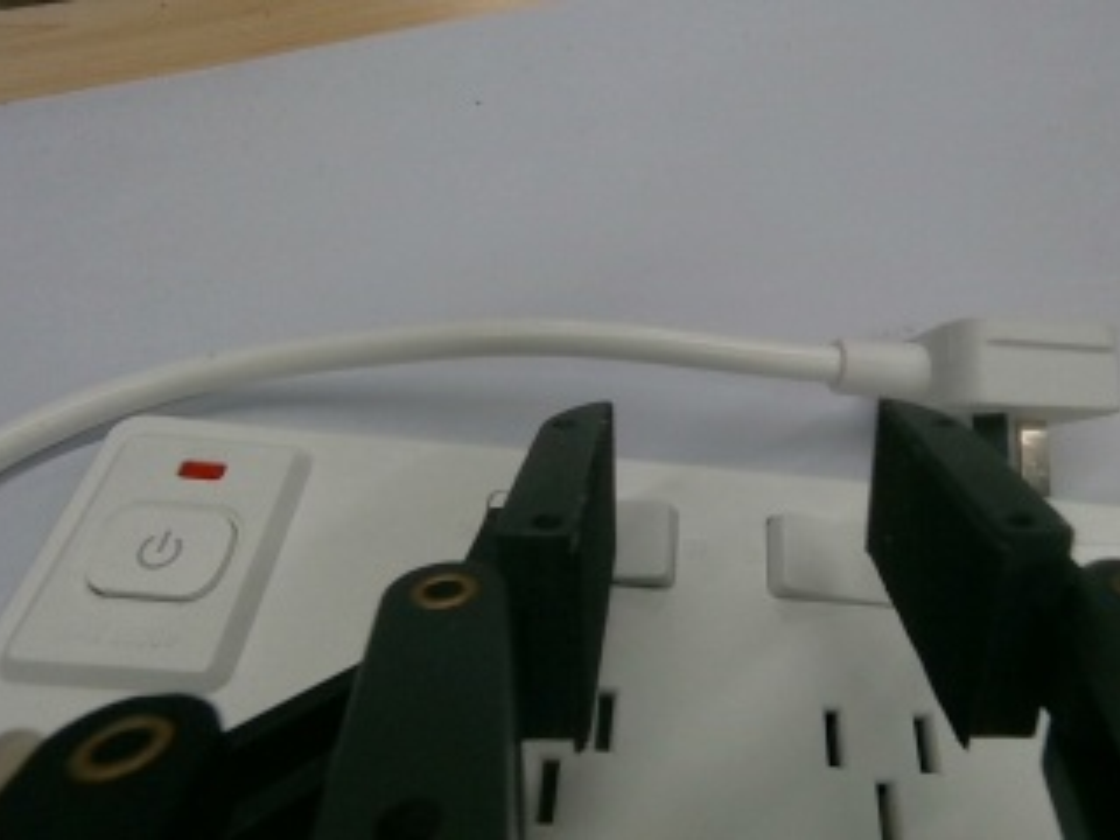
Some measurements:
**Question:** The power button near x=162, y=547 is the destination. Which way should the white power strip be pushed: left or right?
**Answer:** left

**Question:** In image coordinates, must the power button move up or down to reach the white power strip?
**Answer:** down

